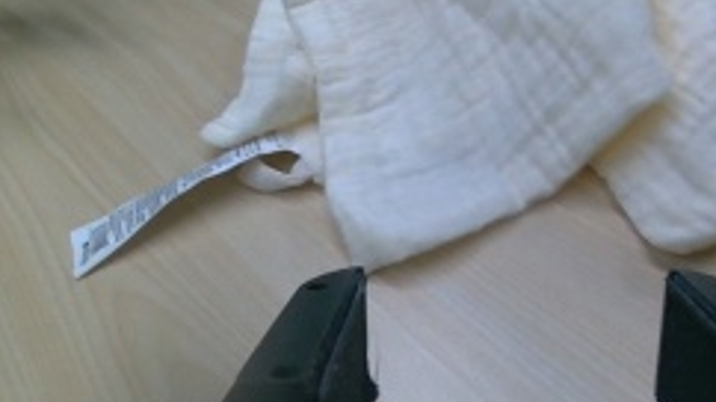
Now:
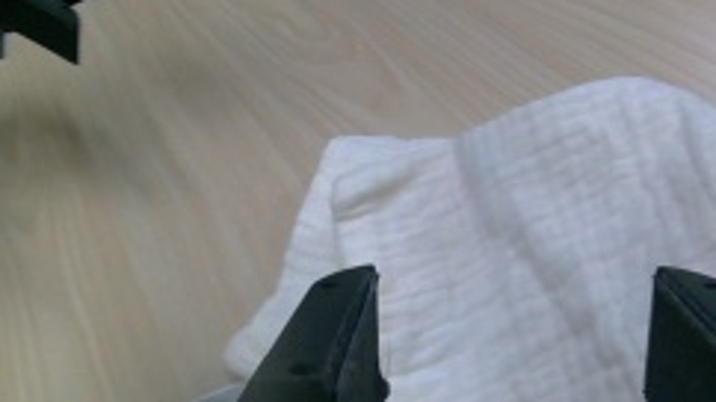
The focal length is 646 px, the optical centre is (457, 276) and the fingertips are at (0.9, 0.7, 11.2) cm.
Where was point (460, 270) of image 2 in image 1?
[402, 31]
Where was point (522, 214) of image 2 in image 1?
out of view
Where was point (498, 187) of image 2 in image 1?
out of view
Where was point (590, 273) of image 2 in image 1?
out of view
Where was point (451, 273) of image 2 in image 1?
[395, 34]
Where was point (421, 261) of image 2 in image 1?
[367, 29]
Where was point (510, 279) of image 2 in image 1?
[445, 20]
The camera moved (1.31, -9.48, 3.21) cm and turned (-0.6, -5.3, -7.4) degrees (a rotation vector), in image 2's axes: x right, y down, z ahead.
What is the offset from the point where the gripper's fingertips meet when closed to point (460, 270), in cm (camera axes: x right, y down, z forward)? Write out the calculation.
Same point in image 1: (402, 31)
Lens distortion: small
Without the rotation = (402, 31) rotated by (0.6, 5.3, 7.4) degrees = (494, 22)
Shift in y = 22 - 270 = -248 px
Pixels from centre = 22 - 276 = -254 px
Depth = (focal length × move down - pixels from centre × move ahead) / shift = (646 × (-9.48) - (-254) × 3.21) / (-248) = (-6124.08 - (-815.34)) / (-248) = -5308.74 / (-248) = 21.4 cm
Right of the camera = (x - centre x) × depth / focal length = (460 - 457) × 21.4 / 646 = 0.1 cm
Down from the camera = (y - centre y) × depth / focal length = (270 - 276) × 21.4 / 646 = -0.2 cm
From the fingertips = (right, down, depth) - fingertips = (0.1, -0.2, 21.4) - (0.9, 0.7, 11.2) = (-0.8, -0.9, 10.2) cm
If I closed now, would that point be between the fingertips? no
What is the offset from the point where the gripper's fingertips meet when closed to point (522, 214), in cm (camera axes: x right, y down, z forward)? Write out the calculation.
Same point in image 1: out of view, so can't triangulate
Estimated depth ≈ 19.8 cm
Right of the camera = (x - centre x) × depth / focal length = (522 - 457) × 19.8 / 646 = 2.0 cm
Down from the camera = (y - centre y) × depth / focal length = (214 - 276) × 19.8 / 646 = -1.9 cm
From the fingertips = (right, down, depth) - fingertips = (2.0, -1.9, 19.8) - (0.9, 0.7, 11.2) = (1.1, -2.6, 8.6) cm
If I closed now, would that point be between the fingertips? no
